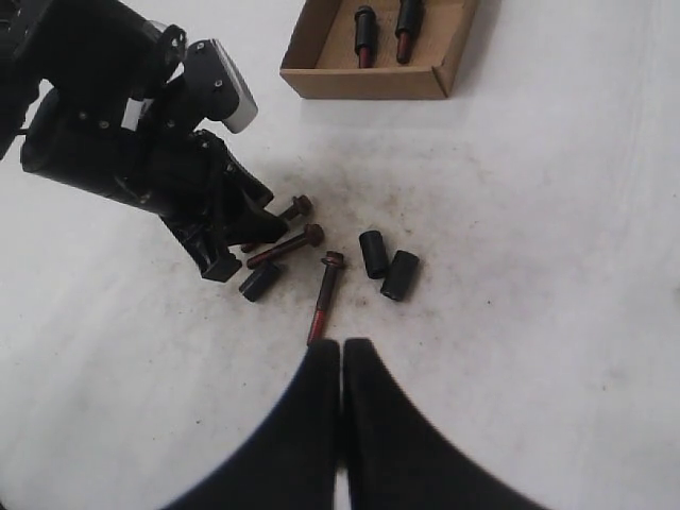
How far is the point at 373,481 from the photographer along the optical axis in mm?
66

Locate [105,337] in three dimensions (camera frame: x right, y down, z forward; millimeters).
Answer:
(-220, 99, 491)

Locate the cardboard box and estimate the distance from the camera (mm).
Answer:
[367, 78], 439 mm

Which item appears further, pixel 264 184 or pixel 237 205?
pixel 264 184

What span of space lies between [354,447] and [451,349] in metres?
0.27

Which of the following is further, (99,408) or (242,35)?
(242,35)

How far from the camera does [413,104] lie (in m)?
0.45

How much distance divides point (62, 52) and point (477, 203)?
27.8 cm

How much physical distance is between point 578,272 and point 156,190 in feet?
0.89

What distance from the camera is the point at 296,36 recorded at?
1.624ft

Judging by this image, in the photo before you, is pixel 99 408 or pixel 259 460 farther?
pixel 99 408

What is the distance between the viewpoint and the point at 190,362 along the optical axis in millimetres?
437

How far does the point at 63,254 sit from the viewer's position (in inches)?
22.42

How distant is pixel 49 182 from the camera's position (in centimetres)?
64.0

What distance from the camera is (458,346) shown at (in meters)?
0.35

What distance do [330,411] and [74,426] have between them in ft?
1.53

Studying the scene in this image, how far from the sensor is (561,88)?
39.3 cm

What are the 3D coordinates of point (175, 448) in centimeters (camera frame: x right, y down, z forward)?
(-12.8, 17.0, 40.9)
